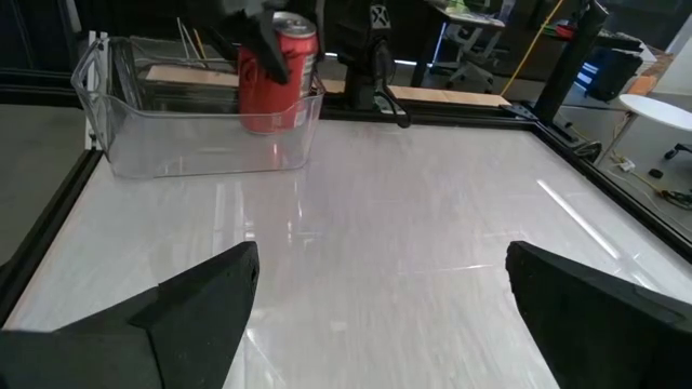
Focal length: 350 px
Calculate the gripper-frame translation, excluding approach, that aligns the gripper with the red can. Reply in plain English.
10.8 cm to the left and 1.9 cm up to line up with the red can.
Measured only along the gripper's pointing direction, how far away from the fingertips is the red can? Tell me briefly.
The red can: 32.5 cm.
